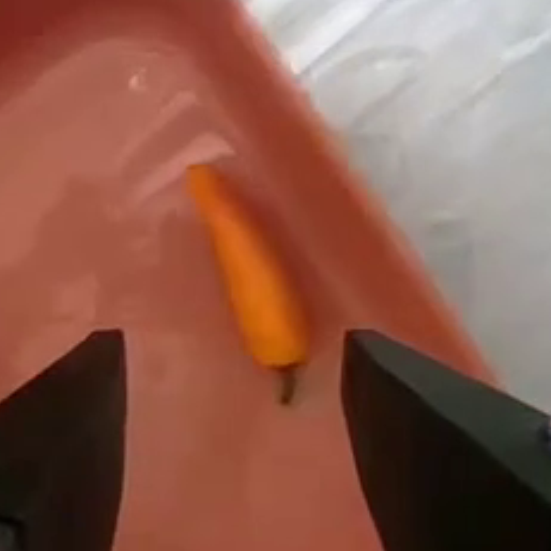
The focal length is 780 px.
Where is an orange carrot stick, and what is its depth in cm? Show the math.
Location: (265, 304)
Endpoints: (218, 174), (295, 385)
Apparent size = √((295 - 218)² + (385 - 174)²) = 225 px
Real size ≈ 5.9 cm
Depth = focal length × real size / apparent size = 780 × 5.9 / 225 = 20.5 cm
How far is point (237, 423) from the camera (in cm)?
20.9
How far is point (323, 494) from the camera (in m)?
0.207
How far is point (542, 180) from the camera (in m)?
0.196
